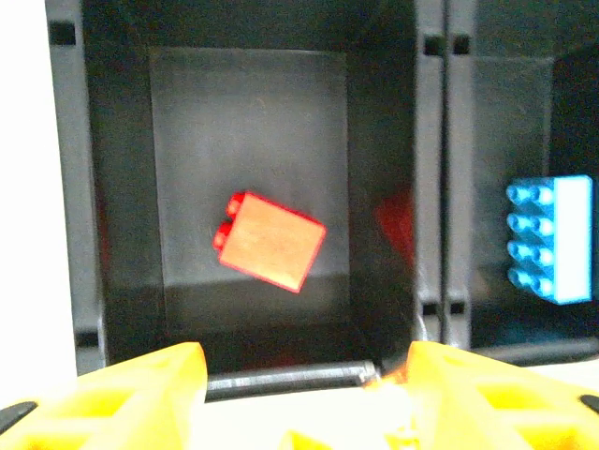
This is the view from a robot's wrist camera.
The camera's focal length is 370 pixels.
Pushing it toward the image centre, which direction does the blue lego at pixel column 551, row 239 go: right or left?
left
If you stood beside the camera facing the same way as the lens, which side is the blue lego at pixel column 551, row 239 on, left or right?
right
